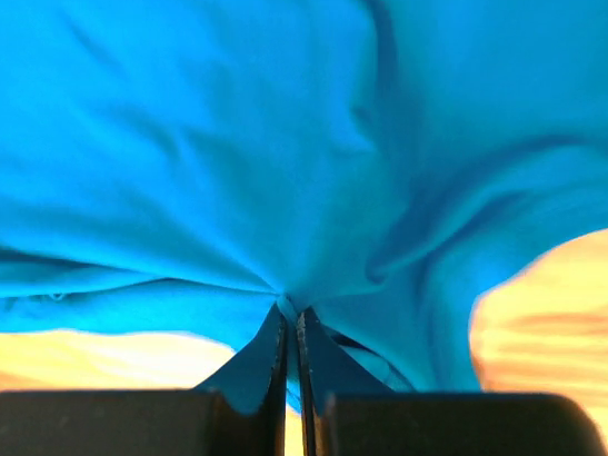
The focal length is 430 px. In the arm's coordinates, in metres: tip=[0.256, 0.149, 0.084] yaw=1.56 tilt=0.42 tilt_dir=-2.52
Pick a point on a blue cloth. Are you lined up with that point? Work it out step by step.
Blue cloth: at (172, 161)
Where the gripper would land: (323, 248)
Offset right in the image ≈ -0.071 m
Offset up in the image ≈ 0.032 m
Image right, in the arm's axes = (cos(yaw), sin(yaw)) = (cos(1.56), sin(1.56)) = (0.011, 1.000)
Image up, in the arm's axes = (-sin(yaw), cos(yaw)) = (-1.000, 0.011)
Move = offset right * image right + offset up * image up = -0.071 * (0.011, 1.000) + 0.032 * (-1.000, 0.011) = (-0.033, -0.071) m
Target = tip + move = (0.256, 0.149) + (-0.033, -0.071) = (0.223, 0.078) m
Length of the move = sqrt((-0.033)^2 + (-0.071)^2) = 0.078 m
Lined up (within 0.02 m)? 0.078 >= 0.02, so no
